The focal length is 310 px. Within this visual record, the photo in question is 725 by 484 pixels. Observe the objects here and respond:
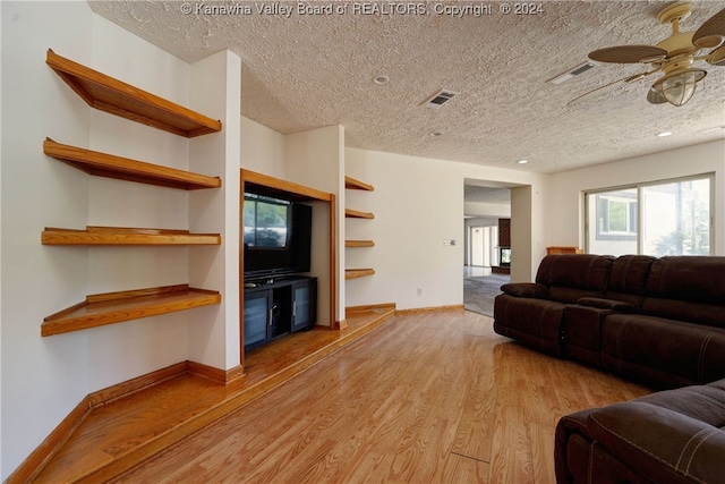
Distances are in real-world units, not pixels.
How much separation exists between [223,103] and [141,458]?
2.17 m

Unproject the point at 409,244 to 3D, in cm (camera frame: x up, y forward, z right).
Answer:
(-4, 497, 76)

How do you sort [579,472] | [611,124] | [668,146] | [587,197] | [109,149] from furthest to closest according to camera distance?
1. [587,197]
2. [668,146]
3. [611,124]
4. [109,149]
5. [579,472]

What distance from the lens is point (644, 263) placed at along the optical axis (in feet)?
9.44

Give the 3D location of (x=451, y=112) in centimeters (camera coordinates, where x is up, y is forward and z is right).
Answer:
(137, 326, 94)

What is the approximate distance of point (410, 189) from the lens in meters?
4.99

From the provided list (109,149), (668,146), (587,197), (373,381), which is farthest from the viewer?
(587,197)

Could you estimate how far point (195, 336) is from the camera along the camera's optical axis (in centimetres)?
233

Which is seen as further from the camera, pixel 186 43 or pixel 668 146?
pixel 668 146

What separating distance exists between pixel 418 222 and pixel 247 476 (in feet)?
13.6

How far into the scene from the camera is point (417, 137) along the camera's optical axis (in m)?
4.06

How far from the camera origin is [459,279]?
17.6 feet

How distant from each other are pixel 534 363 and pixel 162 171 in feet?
11.0

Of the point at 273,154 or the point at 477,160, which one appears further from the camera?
the point at 477,160

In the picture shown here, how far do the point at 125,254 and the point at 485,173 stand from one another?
5.36m

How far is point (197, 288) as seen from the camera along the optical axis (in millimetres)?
2301

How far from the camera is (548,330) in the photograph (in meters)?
2.95

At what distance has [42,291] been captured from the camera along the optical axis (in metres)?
1.44

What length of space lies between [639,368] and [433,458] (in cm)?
190

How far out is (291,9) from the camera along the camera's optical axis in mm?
1812

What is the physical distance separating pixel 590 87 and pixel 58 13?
3.78 m

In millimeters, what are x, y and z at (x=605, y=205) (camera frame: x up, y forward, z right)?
(675, 5734, 4523)

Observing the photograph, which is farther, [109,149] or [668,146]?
[668,146]
